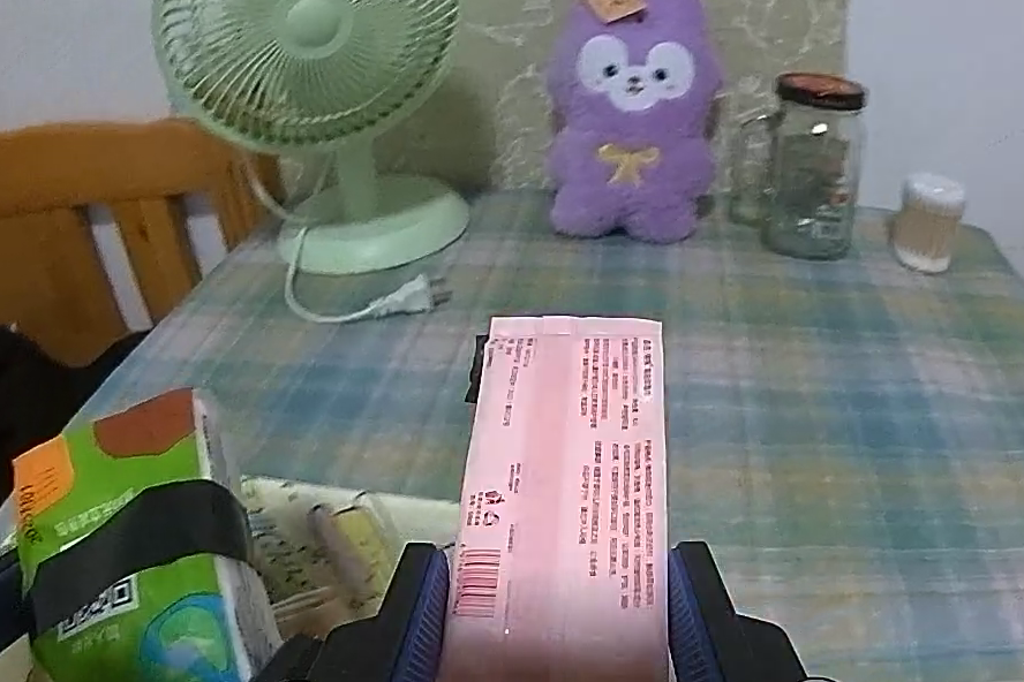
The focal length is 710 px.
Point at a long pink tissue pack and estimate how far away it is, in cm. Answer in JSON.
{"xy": [557, 613], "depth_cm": 11.4}
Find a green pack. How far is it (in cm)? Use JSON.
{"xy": [186, 629], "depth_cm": 10.7}
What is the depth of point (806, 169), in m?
0.504
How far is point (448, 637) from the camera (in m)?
0.114
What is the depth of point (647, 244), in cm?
56.5
